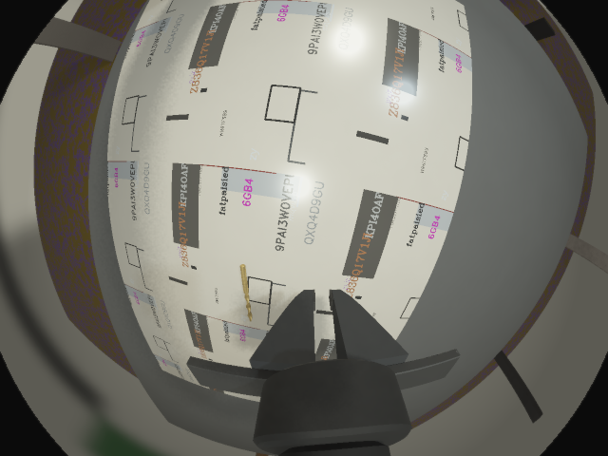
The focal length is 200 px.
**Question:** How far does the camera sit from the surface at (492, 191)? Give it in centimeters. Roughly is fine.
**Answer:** 15 cm

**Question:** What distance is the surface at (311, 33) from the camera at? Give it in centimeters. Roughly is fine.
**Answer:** 12 cm

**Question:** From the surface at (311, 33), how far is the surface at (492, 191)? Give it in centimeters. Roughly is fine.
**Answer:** 24 cm

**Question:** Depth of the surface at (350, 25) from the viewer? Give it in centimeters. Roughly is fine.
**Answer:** 11 cm

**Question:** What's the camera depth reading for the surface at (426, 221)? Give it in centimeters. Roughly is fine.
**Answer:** 17 cm

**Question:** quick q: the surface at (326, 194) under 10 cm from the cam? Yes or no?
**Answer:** No

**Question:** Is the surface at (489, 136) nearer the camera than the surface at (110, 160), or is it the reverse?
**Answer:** The surface at (489, 136)

